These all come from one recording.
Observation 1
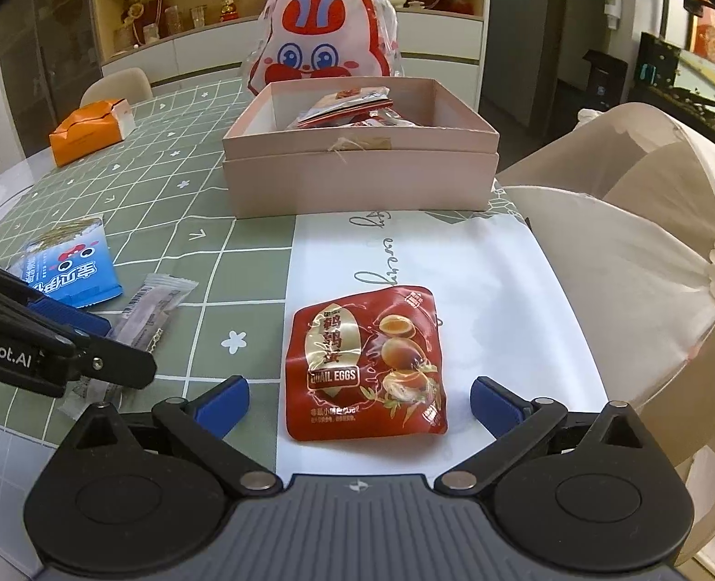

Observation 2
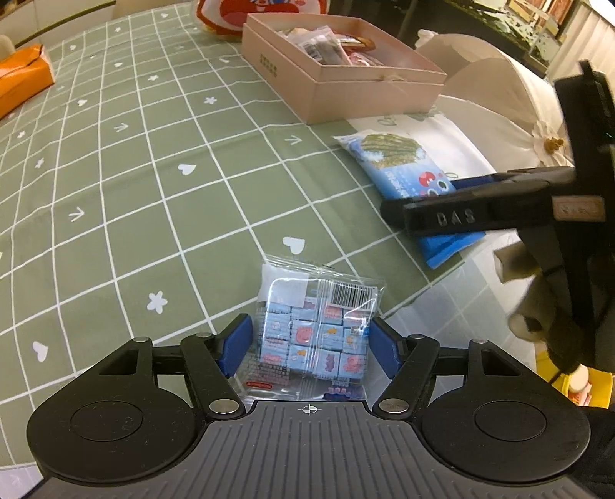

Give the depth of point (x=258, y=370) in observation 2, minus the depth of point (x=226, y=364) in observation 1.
-2.4 cm

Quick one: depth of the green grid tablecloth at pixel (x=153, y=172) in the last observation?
approximately 20.2 cm

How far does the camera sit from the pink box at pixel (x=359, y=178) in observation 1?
approximately 23.3 cm

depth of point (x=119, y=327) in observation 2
approximately 14.4 cm

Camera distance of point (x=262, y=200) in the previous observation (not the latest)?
approximately 24.0 cm

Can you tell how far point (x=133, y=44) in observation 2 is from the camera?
approximately 32.2 cm

